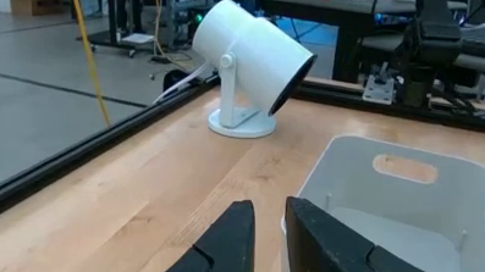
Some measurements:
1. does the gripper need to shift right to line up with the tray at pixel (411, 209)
yes
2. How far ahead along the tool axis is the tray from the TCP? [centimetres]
24.5cm
